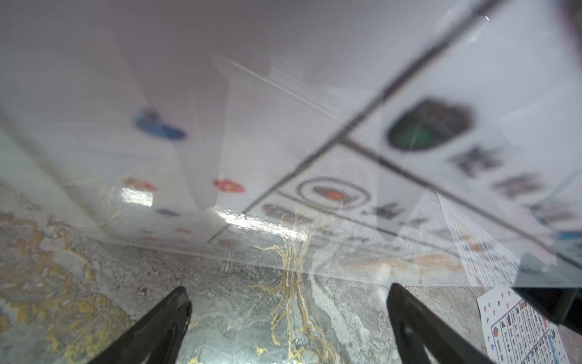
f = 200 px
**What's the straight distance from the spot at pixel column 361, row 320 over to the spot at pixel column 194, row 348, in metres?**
0.139m

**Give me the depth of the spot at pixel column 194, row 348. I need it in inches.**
4.8in

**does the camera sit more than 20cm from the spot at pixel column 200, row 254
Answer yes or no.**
No

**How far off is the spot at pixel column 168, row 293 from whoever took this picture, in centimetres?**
12.0cm

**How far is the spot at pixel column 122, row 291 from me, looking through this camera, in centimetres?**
11.1cm

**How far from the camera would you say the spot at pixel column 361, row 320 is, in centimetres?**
18.3cm

